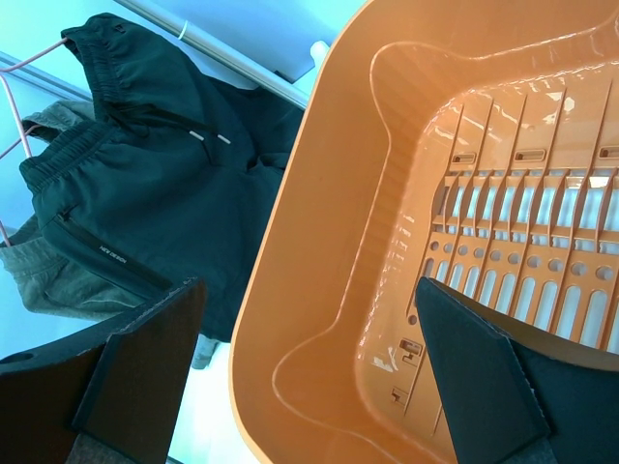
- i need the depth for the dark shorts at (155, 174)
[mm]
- The dark shorts at (155, 174) sits about 466mm away.
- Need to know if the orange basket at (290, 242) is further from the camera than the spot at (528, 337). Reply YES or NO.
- YES.
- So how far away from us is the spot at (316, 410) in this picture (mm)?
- Maybe 335mm.
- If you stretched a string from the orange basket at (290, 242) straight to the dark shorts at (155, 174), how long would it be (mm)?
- Straight line: 226mm.
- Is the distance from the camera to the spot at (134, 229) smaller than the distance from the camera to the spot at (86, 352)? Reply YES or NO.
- NO.
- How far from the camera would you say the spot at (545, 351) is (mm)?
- That's 76mm.
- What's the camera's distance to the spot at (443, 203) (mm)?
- Looks like 385mm.
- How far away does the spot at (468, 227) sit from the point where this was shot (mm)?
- It's roughly 359mm from the lens.
